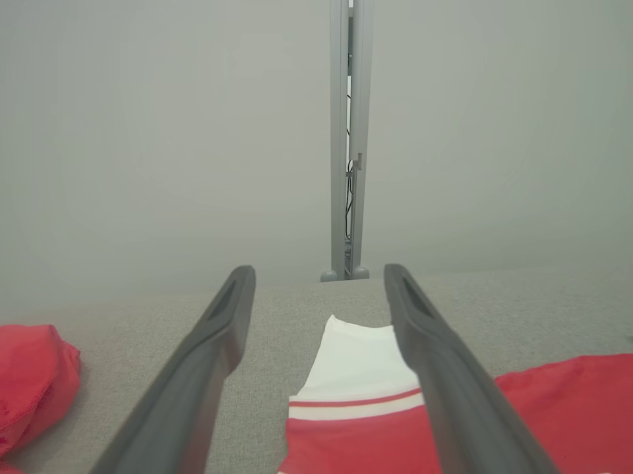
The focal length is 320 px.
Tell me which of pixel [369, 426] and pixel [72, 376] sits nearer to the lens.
Pixel [369, 426].
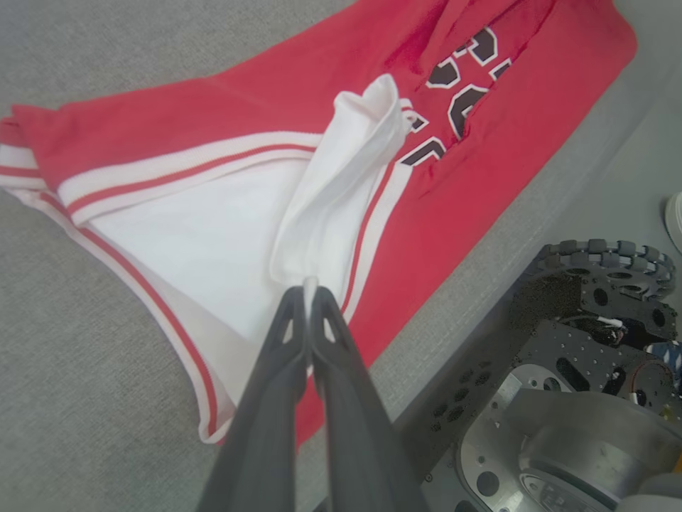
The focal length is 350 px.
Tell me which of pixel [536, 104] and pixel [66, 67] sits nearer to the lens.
Pixel [66, 67].
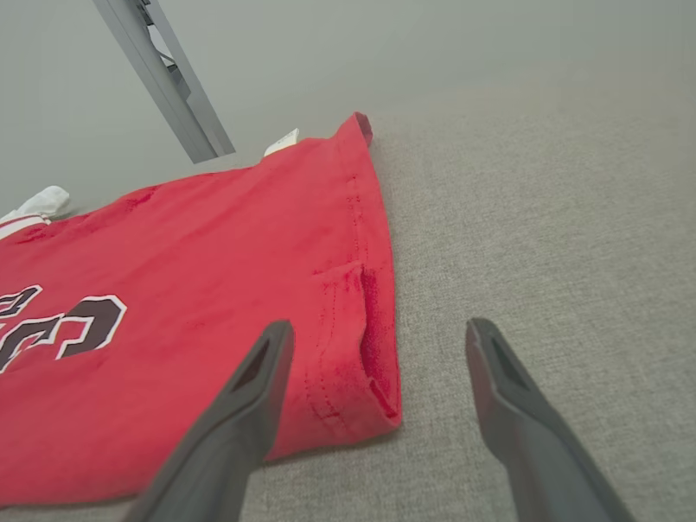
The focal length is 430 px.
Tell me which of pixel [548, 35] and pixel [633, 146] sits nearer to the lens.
Pixel [633, 146].
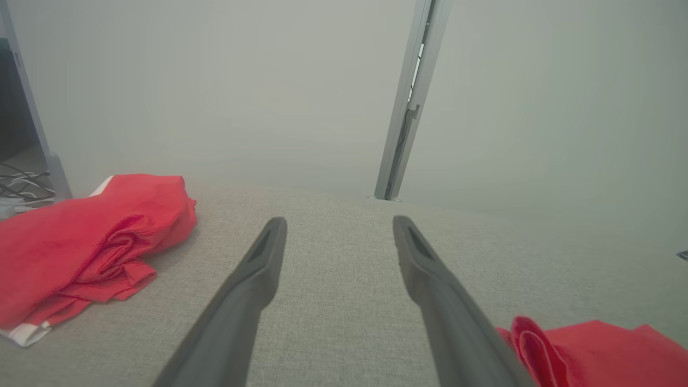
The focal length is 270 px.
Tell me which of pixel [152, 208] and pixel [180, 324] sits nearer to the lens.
Pixel [180, 324].
